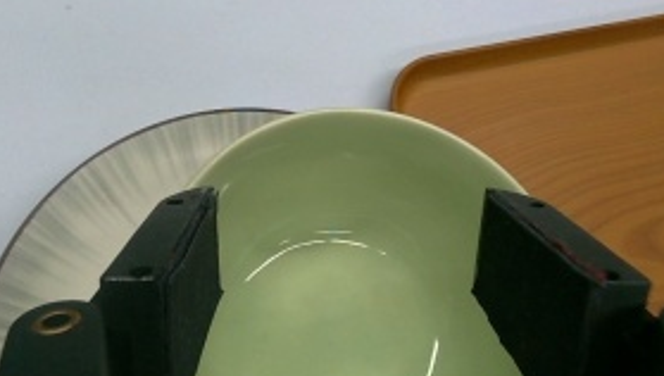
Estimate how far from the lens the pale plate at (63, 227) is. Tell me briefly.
Depth: 17.9 centimetres.

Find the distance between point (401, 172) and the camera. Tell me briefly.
18.1 centimetres.

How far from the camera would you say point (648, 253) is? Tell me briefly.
24.8 centimetres.

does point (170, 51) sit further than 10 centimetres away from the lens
Yes.

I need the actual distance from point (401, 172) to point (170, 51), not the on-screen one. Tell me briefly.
Looks like 13.5 centimetres.

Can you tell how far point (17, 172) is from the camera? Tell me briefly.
About 20.4 centimetres from the camera.

